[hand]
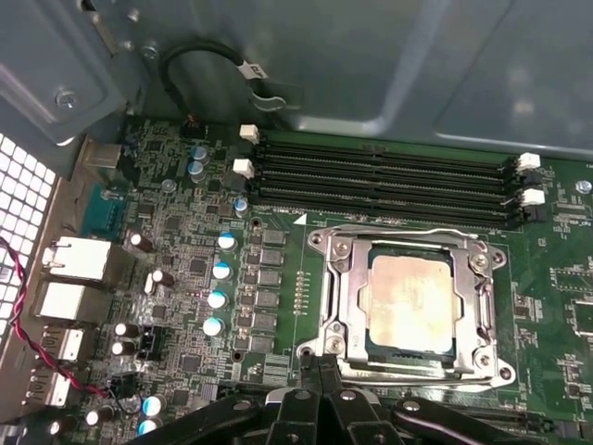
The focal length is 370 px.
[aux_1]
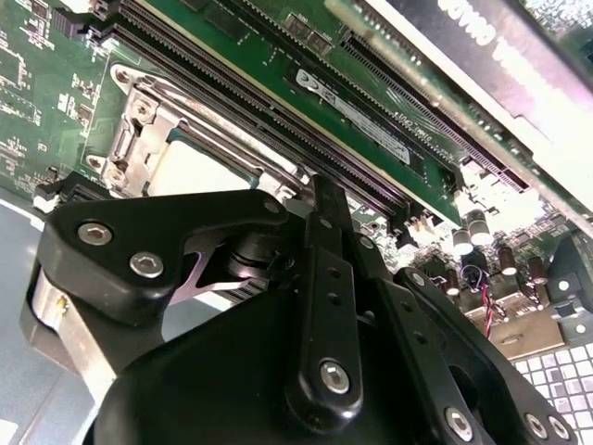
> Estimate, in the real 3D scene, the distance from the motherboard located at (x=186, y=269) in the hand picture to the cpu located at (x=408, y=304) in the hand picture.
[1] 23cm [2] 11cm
[2] 11cm
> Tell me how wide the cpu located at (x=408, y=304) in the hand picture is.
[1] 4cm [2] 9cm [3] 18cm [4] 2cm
[1] 4cm
